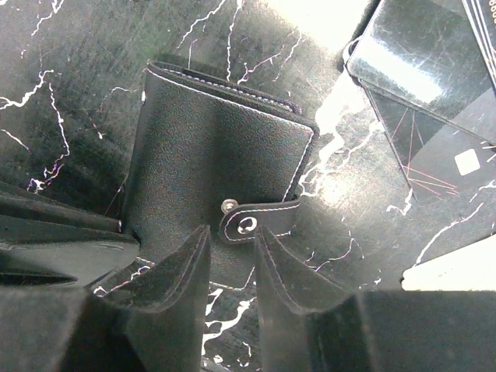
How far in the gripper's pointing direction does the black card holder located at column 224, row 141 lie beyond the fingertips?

1.3 in.

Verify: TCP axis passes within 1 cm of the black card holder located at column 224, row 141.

No.

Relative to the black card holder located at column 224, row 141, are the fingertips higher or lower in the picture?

Lower.

